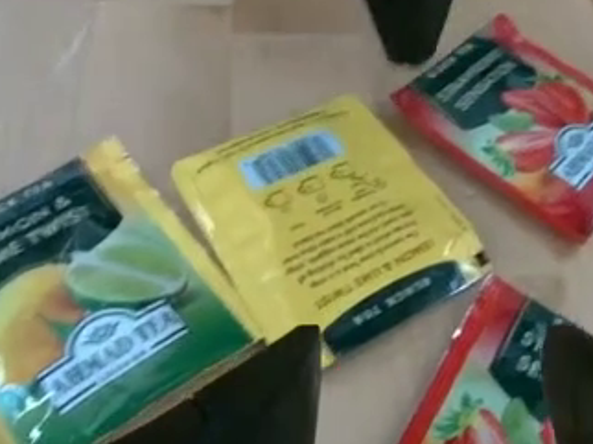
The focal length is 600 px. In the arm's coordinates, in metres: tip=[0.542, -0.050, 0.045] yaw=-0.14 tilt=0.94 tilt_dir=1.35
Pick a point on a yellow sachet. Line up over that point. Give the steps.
Yellow sachet: pixel (347, 245)
Where the gripper would land: (407, 426)
Offset right in the picture ≈ -0.016 m
Offset up in the picture ≈ 0.048 m
Picture right, in the arm's axes = (cos(yaw), sin(yaw)) = (cos(-0.14), sin(-0.14)) = (0.990, -0.140)
Picture up, in the arm's axes = (-sin(yaw), cos(yaw)) = (0.140, 0.990)
Move = offset right × picture right + offset up × picture up = -0.016 × (0.990, -0.140) + 0.048 × (0.140, 0.990) = (-0.009, 0.050) m
New position = tip + move = (0.542, -0.050) + (-0.009, 0.050) = (0.533, 0.000) m
Length of the move = √((-0.009)² + 0.050²) = 0.051 m
Lined up before the move (within 0.02 m)? 0.051 ≥ 0.02, so no
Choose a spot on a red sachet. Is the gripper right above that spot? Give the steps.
Red sachet: pixel (538, 131)
Where the gripper would land: (407, 426)
Offset right in the picture ≈ 0.044 m
Offset up in the picture ≈ 0.094 m
Picture right, in the arm's axes = (cos(yaw), sin(yaw)) = (cos(-0.14), sin(-0.14)) = (0.990, -0.140)
Picture up, in the arm's axes = (-sin(yaw), cos(yaw)) = (0.140, 0.990)
Move = offset right × picture right + offset up × picture up = 0.044 × (0.990, -0.140) + 0.094 × (0.140, 0.990) = (0.057, 0.087) m
New position = tip + move = (0.542, -0.050) + (0.057, 0.087) = (0.599, 0.037) m
Length of the move = √(0.057² + 0.087²) = 0.104 m
Lined up (within 0.02 m)? 0.104 ≥ 0.02, so no
